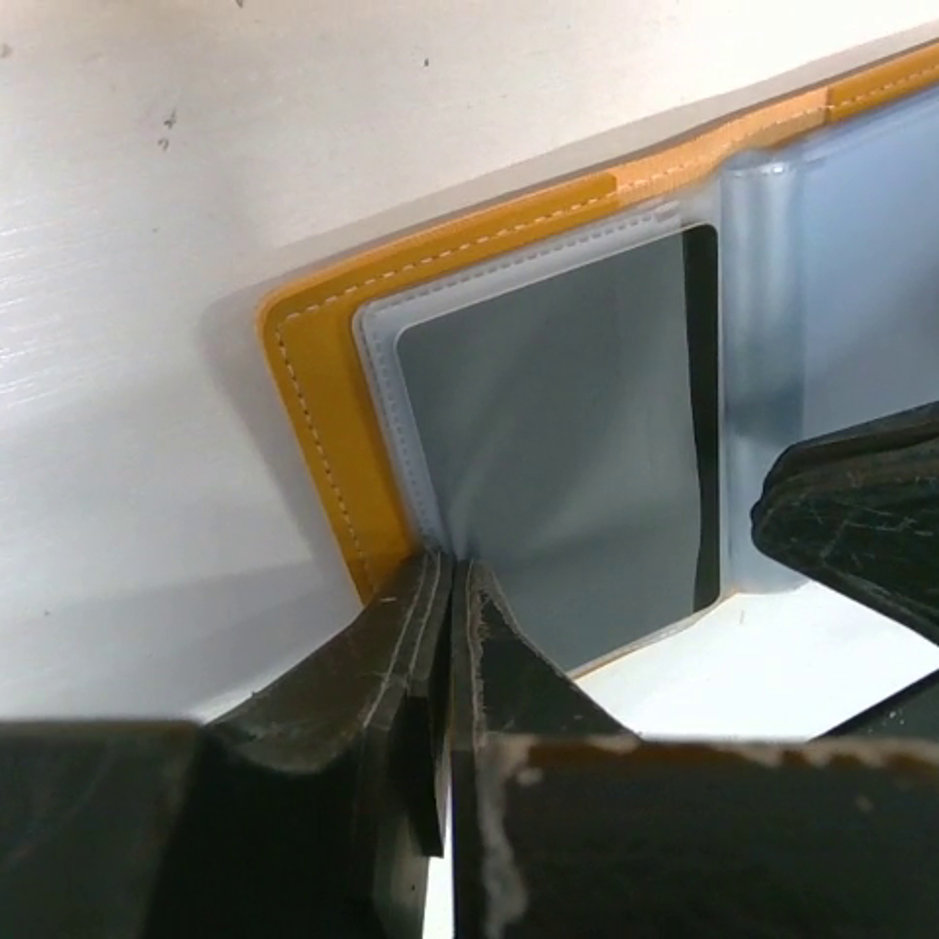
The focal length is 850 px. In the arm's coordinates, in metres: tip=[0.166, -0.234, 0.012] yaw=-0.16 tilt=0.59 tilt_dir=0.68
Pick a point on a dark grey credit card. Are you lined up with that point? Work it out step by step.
Dark grey credit card: pixel (558, 443)
Going straight down, the gripper lands at: (439, 555)
Offset right in the image ≈ 0.020 m
Offset up in the image ≈ 0.021 m
Image right, in the arm's axes = (cos(yaw), sin(yaw)) = (cos(-0.16), sin(-0.16)) = (0.987, -0.159)
Image up, in the arm's axes = (-sin(yaw), cos(yaw)) = (0.159, 0.987)
Move = offset right * image right + offset up * image up = 0.020 * (0.987, -0.159) + 0.021 * (0.159, 0.987) = (0.023, 0.018) m
New position = tip + move = (0.166, -0.234) + (0.023, 0.018) = (0.189, -0.216) m
Length of the move = sqrt(0.023^2 + 0.018^2) = 0.029 m
Lined up (within 0.02 m)? 0.029 >= 0.02, so no
